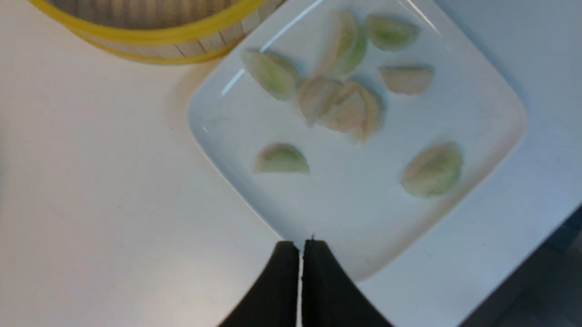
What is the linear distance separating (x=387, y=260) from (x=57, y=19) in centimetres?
32.4

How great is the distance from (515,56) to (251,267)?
0.303m

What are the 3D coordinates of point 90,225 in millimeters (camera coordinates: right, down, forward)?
(-177, 50, 360)

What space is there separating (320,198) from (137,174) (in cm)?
16.2

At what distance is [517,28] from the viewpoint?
0.371 m

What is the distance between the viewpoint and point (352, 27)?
0.351 meters

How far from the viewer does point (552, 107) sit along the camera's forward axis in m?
0.374

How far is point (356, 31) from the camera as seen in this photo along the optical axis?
0.349 meters

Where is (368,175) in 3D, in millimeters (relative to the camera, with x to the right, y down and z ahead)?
(67, 6, 366)

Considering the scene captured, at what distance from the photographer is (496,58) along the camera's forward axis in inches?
14.59

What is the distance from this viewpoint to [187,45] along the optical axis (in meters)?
0.317

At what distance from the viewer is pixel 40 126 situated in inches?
14.18

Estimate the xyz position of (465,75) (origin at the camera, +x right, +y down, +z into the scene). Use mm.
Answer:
(154, -84, 369)

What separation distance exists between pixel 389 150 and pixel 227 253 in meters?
0.171

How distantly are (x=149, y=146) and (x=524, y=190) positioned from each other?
339 millimetres

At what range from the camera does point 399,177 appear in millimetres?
367

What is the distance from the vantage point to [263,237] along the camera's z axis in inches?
14.37

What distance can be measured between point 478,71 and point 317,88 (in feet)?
0.481
